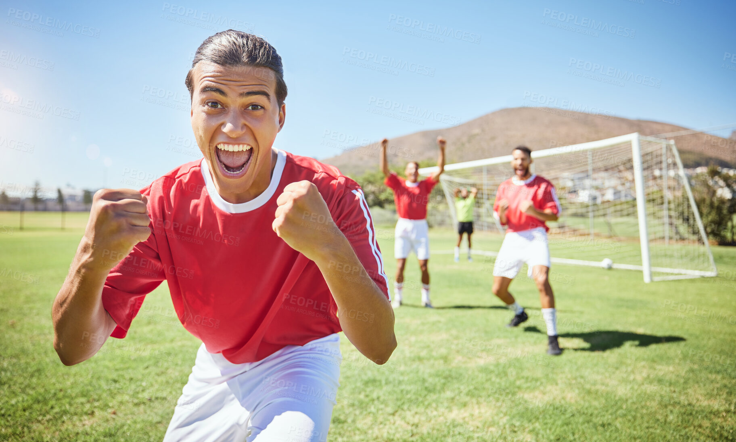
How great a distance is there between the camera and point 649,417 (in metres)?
3.28

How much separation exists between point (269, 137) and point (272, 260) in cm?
52

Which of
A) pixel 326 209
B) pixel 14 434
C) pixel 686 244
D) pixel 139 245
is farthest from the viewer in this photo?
pixel 686 244

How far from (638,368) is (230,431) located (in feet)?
14.5

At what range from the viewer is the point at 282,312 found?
184 centimetres

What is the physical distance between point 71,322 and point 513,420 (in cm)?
303

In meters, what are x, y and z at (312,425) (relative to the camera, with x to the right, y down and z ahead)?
(-0.20, 0.75, 1.49)

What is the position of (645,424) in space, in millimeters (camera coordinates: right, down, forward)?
(2169, 1589, 3166)

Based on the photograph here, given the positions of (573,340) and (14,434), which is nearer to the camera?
(14,434)

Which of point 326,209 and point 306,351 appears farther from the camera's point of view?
point 306,351

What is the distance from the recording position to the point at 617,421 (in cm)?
322

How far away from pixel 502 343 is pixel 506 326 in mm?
842

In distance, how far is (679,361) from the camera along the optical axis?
14.9 feet

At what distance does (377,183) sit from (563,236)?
35.3m

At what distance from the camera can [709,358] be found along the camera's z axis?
4.66 metres

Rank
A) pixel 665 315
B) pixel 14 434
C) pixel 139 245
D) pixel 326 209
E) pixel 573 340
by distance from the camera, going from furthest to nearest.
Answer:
pixel 665 315
pixel 573 340
pixel 14 434
pixel 139 245
pixel 326 209

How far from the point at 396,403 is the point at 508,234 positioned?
11.0ft

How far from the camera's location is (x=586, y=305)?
7.32 metres

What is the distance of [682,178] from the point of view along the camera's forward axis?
35.7ft

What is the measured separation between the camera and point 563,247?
1697cm

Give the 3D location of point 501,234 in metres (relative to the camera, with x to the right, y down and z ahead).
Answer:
(6.47, 0.66, 19.67)

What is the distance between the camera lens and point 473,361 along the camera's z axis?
445cm

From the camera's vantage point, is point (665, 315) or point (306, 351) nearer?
point (306, 351)
